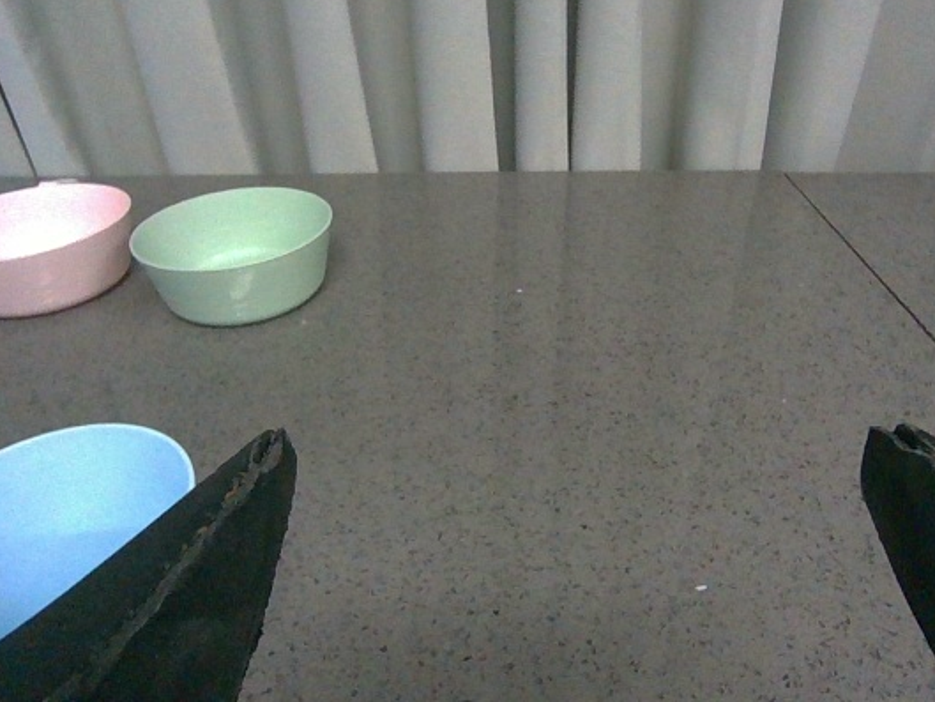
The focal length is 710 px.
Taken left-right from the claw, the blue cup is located 16 centimeters left.
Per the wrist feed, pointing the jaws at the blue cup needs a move down.
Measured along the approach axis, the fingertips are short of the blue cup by 8 centimeters.
